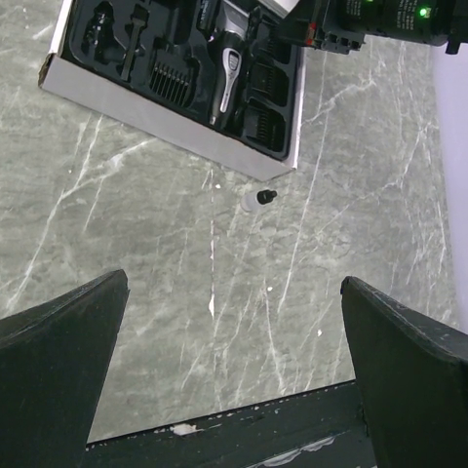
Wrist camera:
Report x, y, z in inches for the small bottle, relative to the camera, with axes x right, y down, z forward.
Answer: (0.2, -1.7, 18.0)
